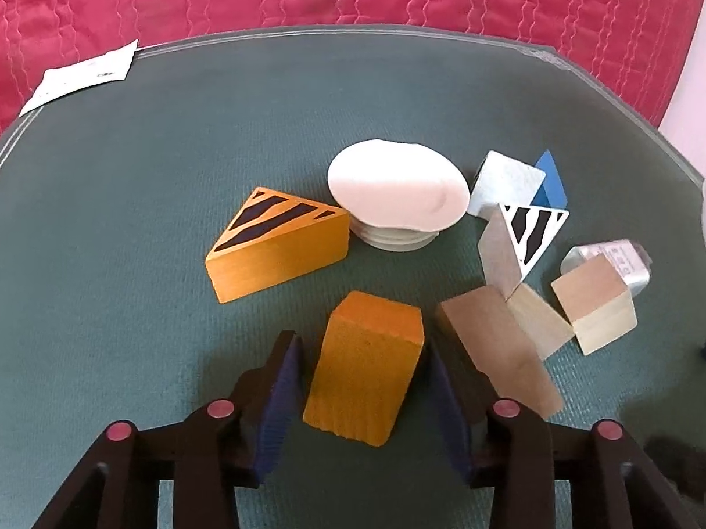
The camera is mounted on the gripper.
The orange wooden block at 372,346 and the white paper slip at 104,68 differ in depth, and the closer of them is the orange wooden block.
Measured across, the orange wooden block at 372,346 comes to 2.8 cm.
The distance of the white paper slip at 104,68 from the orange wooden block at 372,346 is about 41.9 cm.
